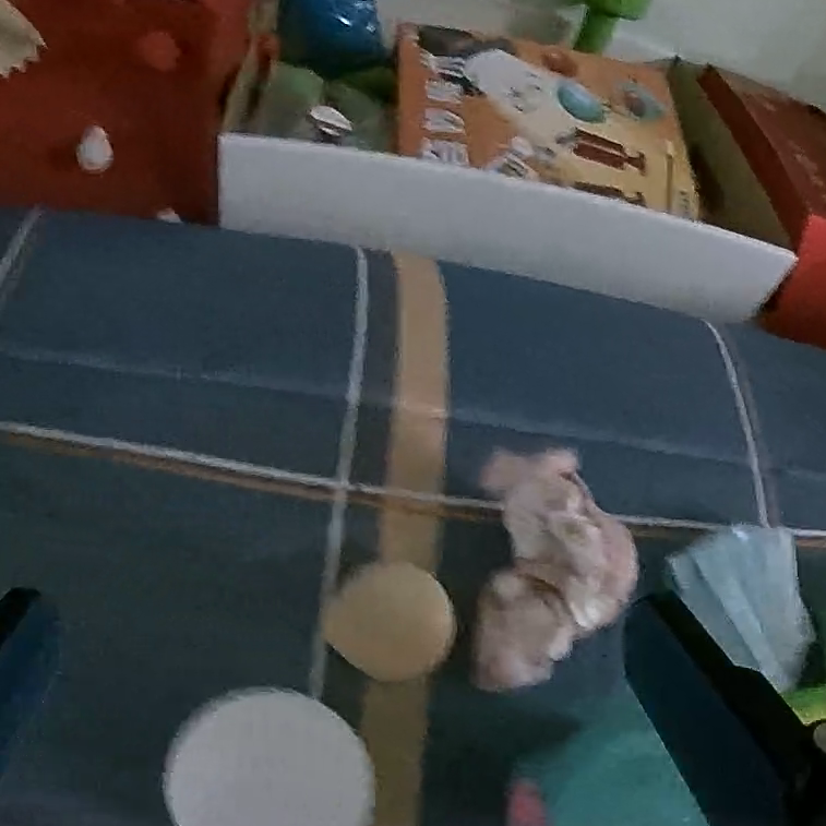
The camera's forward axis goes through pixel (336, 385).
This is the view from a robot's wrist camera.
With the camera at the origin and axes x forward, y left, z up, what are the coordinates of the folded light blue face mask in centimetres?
(26.5, -19.3, -9.4)
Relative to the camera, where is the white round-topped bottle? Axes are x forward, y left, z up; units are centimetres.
(14.6, 1.6, -9.2)
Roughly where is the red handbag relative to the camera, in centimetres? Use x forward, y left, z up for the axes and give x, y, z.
(33.6, 18.9, 20.9)
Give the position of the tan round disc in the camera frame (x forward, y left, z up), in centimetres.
(25.5, -2.1, -8.5)
